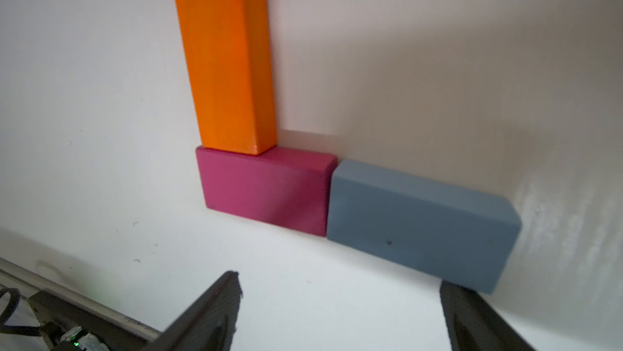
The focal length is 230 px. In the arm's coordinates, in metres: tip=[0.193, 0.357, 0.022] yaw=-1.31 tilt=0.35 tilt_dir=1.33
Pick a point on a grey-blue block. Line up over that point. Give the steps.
Grey-blue block: at (420, 220)
Where the gripper would land: (348, 260)
Error right in the picture ~ 0.029 m
Error up in the picture ~ 0.034 m
Picture right, in the arm's axes = (cos(yaw), sin(yaw)) = (cos(-1.31), sin(-1.31)) = (0.258, -0.966)
Picture up, in the arm's axes = (-sin(yaw), cos(yaw)) = (0.966, 0.258)
Move = error right * picture right + error up * picture up = 0.029 * (0.258, -0.966) + 0.034 * (0.966, 0.258) = (0.040, -0.019) m
Target = tip + move = (0.193, 0.357) + (0.040, -0.019) = (0.233, 0.338) m
Distance to move = sqrt(0.040**2 + (-0.019)**2) = 0.044 m
Lined up to begin with (within 0.02 m)? 0.044 >= 0.02, so no
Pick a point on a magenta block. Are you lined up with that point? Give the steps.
Magenta block: at (263, 192)
Where the gripper would land: (348, 260)
Error right in the picture ~ -0.033 m
Error up in the picture ~ 0.034 m
Picture right, in the arm's axes = (cos(yaw), sin(yaw)) = (cos(-1.31), sin(-1.31)) = (0.258, -0.966)
Picture up, in the arm's axes = (-sin(yaw), cos(yaw)) = (0.966, 0.258)
Move = error right * picture right + error up * picture up = -0.033 * (0.258, -0.966) + 0.034 * (0.966, 0.258) = (0.024, 0.041) m
Target = tip + move = (0.193, 0.357) + (0.024, 0.041) = (0.217, 0.398) m
Distance to move = sqrt(0.024**2 + 0.041**2) = 0.048 m
Lined up (within 0.02 m)? 0.048 >= 0.02, so no
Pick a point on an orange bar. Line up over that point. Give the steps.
Orange bar: at (223, 51)
Where the gripper would land: (348, 260)
Error right in the picture ~ -0.044 m
Error up in the picture ~ 0.085 m
Picture right, in the arm's axes = (cos(yaw), sin(yaw)) = (cos(-1.31), sin(-1.31)) = (0.258, -0.966)
Picture up, in the arm's axes = (-sin(yaw), cos(yaw)) = (0.966, 0.258)
Move = error right * picture right + error up * picture up = -0.044 * (0.258, -0.966) + 0.085 * (0.966, 0.258) = (0.071, 0.064) m
Target = tip + move = (0.193, 0.357) + (0.071, 0.064) = (0.264, 0.421) m
Distance to move = sqrt(0.071**2 + 0.064**2) = 0.096 m
Lined up to begin with (within 0.02 m)? 0.096 >= 0.02, so no
